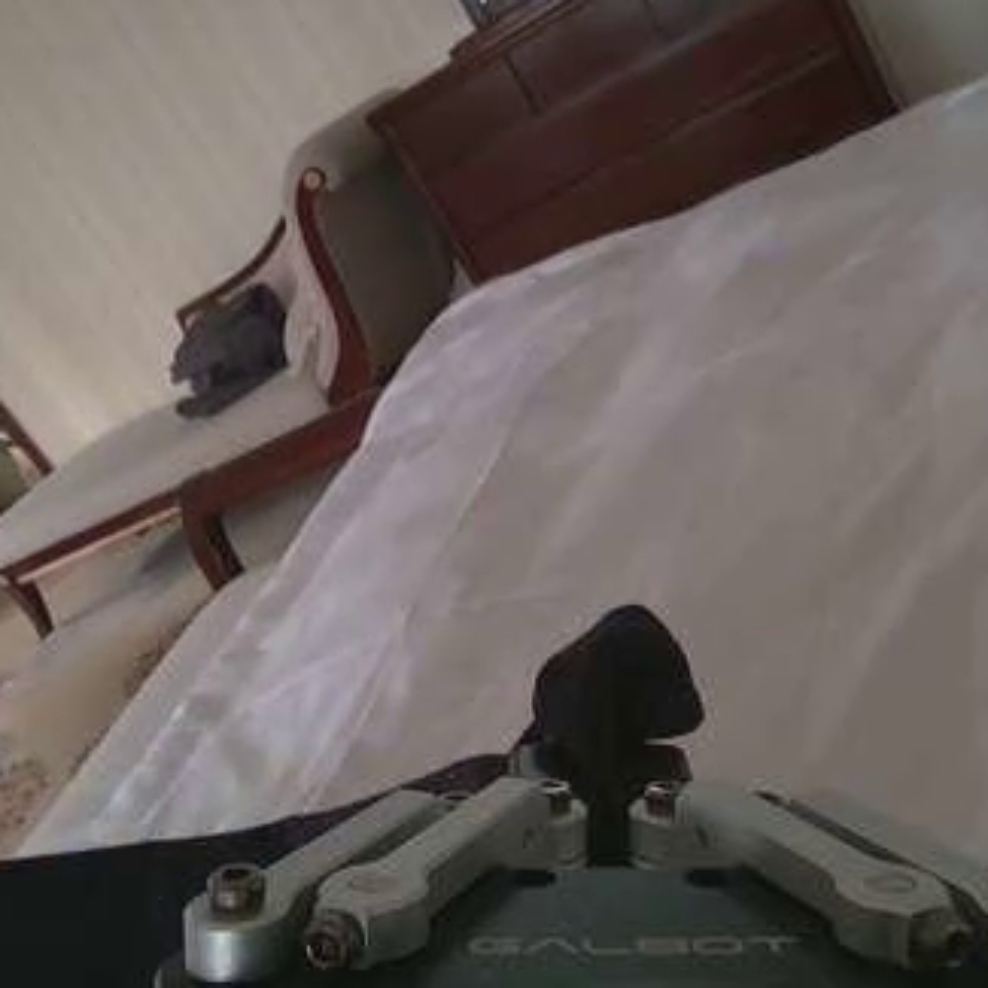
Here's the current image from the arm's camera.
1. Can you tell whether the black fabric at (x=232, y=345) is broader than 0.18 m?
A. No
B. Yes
B.
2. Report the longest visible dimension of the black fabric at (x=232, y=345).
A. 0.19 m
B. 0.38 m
B.
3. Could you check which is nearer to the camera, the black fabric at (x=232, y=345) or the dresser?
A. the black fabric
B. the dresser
B.
